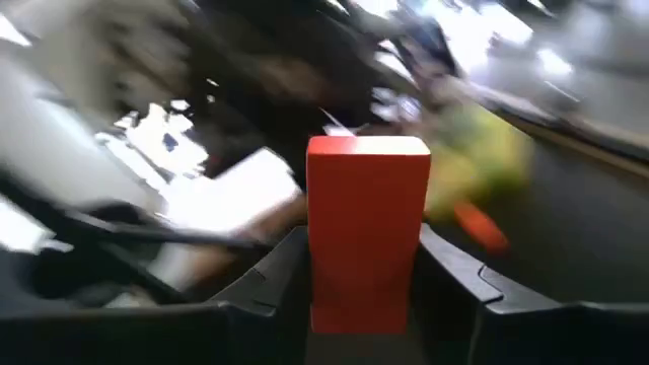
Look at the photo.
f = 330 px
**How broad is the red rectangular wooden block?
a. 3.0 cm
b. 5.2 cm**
a

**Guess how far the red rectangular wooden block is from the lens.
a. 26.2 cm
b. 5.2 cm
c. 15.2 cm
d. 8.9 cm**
d

